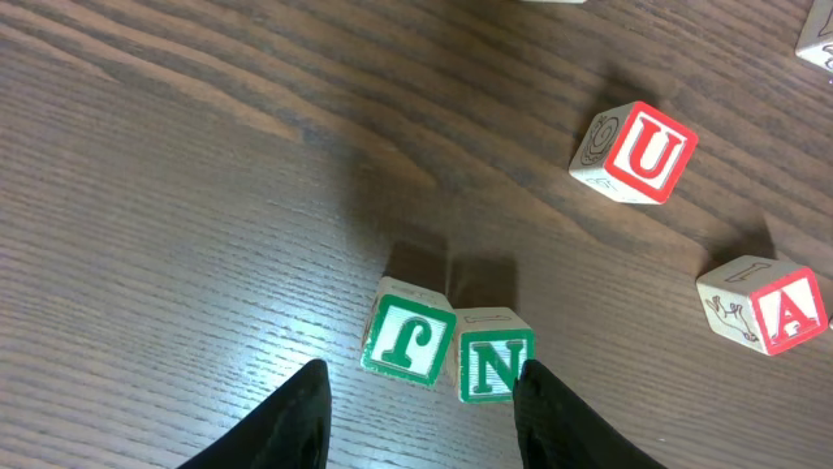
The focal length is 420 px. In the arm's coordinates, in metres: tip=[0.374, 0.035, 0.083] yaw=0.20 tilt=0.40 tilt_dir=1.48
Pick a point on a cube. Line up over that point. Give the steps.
Cube: at (411, 321)
Spot straight below the gripper: (395, 314)
Offset right in the picture ≈ 0.006 m
Offset up in the picture ≈ -0.002 m
Picture right, in the arm's axes = (cos(yaw), sin(yaw)) = (cos(0.20), sin(0.20)) = (0.980, 0.199)
Picture up, in the arm's axes = (-sin(yaw), cos(yaw)) = (-0.199, 0.980)
Move = offset right × picture right + offset up × picture up = 0.006 × (0.980, 0.199) + (-0.002) × (-0.199, 0.980) = (0.006, -0.001) m
New position = tip + move = (0.374, 0.035) + (0.006, -0.001) = (0.380, 0.034) m
Distance to move = √(0.006² + (-0.001)²) = 0.006 m
Lined up before the move (within 0.02 m)? 0.006 < 0.02, so yes
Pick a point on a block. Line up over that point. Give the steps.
Block: at (638, 147)
Spot straight below the gripper: (395, 314)
Offset right in the picture ≈ 0.091 m
Offset up in the picture ≈ 0.063 m
Picture right, in the arm's axes = (cos(yaw), sin(yaw)) = (cos(0.20), sin(0.20)) = (0.980, 0.199)
Picture up, in the arm's axes = (-sin(yaw), cos(yaw)) = (-0.199, 0.980)
Move = offset right × picture right + offset up × picture up = 0.091 × (0.980, 0.199) + 0.063 × (-0.199, 0.980) = (0.077, 0.080) m
New position = tip + move = (0.374, 0.035) + (0.077, 0.080) = (0.451, 0.115) m
Distance to move = √(0.077² + 0.080²) = 0.111 m
Lined up before the move (within 0.02 m)? 0.111 ≥ 0.02, so no
